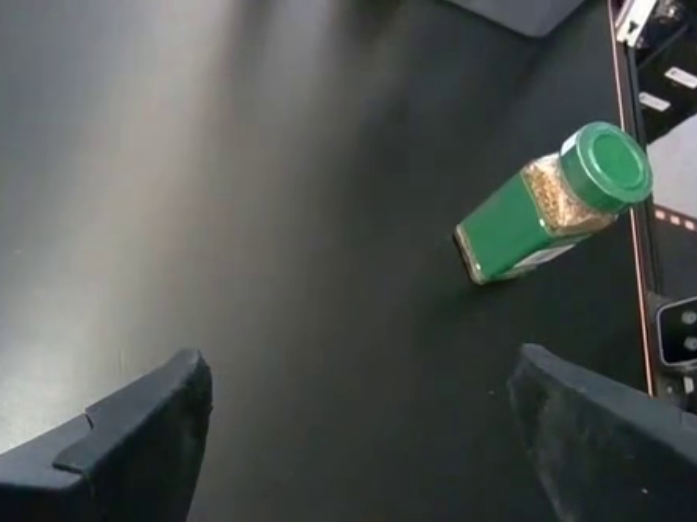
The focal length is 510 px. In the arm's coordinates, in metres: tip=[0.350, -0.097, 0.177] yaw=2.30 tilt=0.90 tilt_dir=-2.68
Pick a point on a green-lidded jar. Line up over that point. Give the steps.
Green-lidded jar: pixel (553, 203)
Where the gripper would land: (231, 480)
Error right in the picture ~ 0.136 m
Error up in the picture ~ 0.124 m
Picture right, in the arm's axes = (cos(yaw), sin(yaw)) = (cos(2.30), sin(2.30)) = (-0.666, 0.746)
Picture up, in the arm's axes = (-sin(yaw), cos(yaw)) = (-0.746, -0.666)
Move = error right * picture right + error up * picture up = 0.136 * (-0.666, 0.746) + 0.124 * (-0.746, -0.666) = (-0.183, 0.019) m
Target = tip + move = (0.350, -0.097) + (-0.183, 0.019) = (0.167, -0.078) m
Distance to move = sqrt((-0.183)**2 + 0.019**2) = 0.184 m
Lined up before moving (within 0.02 m)? 0.184 >= 0.02, so no
